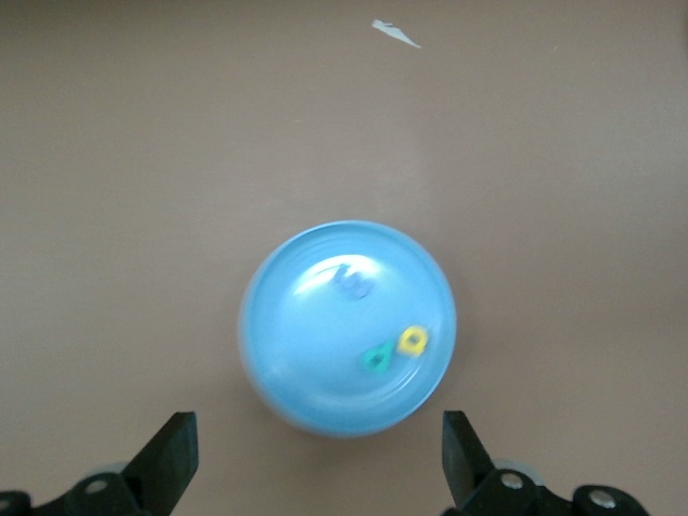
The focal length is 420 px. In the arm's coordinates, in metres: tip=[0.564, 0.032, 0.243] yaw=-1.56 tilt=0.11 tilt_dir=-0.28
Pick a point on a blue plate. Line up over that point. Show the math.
Blue plate: at (312, 355)
Going straight down, the gripper lands at: (330, 330)
Error right in the picture ≈ -0.017 m
Error up in the picture ≈ -0.024 m
Picture right, in the arm's axes = (cos(yaw), sin(yaw)) = (cos(-1.56), sin(-1.56)) = (0.011, -1.000)
Picture up, in the arm's axes = (-sin(yaw), cos(yaw)) = (1.000, 0.011)
Move = error right × picture right + error up × picture up = -0.017 × (0.011, -1.000) + (-0.024) × (1.000, 0.011) = (-0.024, 0.017) m
Goal = tip + move = (0.564, 0.032) + (-0.024, 0.017) = (0.540, 0.049) m
Distance to move = √((-0.024)² + 0.017²) = 0.029 m
Lined up to begin with (within 0.02 m)? 0.029 ≥ 0.02, so no
